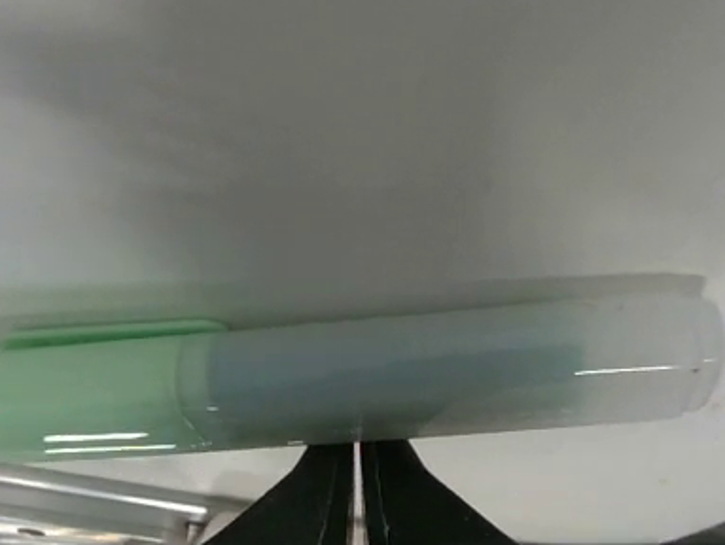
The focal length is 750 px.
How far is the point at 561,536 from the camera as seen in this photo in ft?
0.667

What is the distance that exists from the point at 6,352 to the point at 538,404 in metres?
0.087

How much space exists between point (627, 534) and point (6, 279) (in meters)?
0.169

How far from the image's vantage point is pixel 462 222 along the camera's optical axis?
9.5cm

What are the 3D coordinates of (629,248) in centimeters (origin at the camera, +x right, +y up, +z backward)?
(3.5, 0.3, -9.7)

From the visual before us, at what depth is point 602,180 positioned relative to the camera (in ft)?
0.285

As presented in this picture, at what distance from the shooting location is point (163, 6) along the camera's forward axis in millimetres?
71

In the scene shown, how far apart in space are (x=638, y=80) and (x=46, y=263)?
0.081 m

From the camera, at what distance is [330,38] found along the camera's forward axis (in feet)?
0.239

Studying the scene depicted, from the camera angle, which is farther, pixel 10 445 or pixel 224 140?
pixel 10 445

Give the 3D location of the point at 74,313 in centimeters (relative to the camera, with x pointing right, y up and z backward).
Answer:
(-4.5, -0.6, -11.8)

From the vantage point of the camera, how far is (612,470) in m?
0.161

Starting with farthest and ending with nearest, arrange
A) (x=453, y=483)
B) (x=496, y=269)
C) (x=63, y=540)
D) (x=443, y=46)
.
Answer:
(x=63, y=540)
(x=453, y=483)
(x=496, y=269)
(x=443, y=46)

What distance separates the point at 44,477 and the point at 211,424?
9.6cm

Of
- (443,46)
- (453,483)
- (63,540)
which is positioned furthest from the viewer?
(63,540)

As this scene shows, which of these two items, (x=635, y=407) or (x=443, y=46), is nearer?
(x=443, y=46)

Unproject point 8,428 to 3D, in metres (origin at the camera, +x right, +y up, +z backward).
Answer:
(-0.056, -0.025, -0.117)

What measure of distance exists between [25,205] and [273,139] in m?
0.036

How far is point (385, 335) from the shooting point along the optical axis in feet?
0.355

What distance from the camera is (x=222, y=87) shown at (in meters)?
0.079

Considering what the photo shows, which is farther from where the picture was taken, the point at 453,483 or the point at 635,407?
the point at 453,483

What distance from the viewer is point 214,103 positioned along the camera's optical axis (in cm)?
8.0
